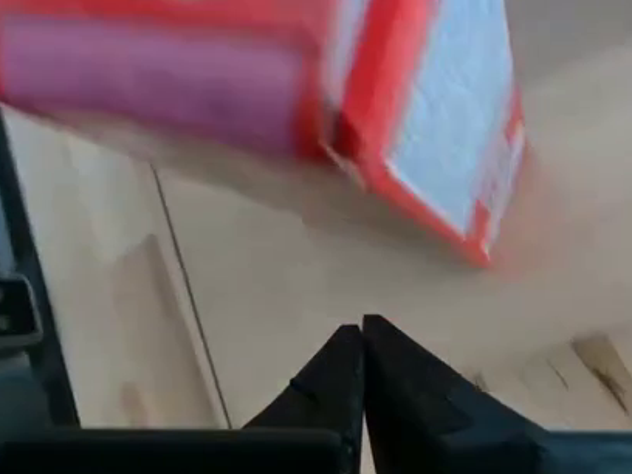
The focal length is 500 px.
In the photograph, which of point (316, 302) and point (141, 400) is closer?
point (316, 302)

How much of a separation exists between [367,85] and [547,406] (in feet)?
0.565

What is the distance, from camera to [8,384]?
30.2 cm

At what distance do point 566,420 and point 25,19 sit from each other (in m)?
0.203

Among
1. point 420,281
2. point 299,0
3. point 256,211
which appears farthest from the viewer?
point 256,211

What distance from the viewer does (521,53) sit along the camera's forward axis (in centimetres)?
16.7

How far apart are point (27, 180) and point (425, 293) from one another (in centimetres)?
29.4

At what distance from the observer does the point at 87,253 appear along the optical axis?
1.005 ft

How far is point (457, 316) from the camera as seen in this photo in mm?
165

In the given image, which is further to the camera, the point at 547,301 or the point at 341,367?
the point at 547,301

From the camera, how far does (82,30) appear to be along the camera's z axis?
67 millimetres

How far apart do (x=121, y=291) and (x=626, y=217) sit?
25.1 cm

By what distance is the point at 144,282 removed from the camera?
0.283 meters

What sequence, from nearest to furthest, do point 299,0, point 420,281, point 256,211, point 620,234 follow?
point 299,0
point 620,234
point 420,281
point 256,211

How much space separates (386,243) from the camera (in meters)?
0.178

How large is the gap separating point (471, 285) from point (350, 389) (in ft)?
0.341

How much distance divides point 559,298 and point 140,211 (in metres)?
0.227

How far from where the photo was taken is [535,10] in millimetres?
166

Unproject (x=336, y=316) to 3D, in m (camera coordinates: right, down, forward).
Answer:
(0.008, 0.029, 0.183)

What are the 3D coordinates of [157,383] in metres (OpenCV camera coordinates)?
(-0.086, 0.080, 0.270)

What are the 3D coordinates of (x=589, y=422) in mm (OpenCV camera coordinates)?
(101, 68, 183)

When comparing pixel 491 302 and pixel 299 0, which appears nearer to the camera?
pixel 299 0

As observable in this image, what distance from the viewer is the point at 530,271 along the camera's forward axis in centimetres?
15.7
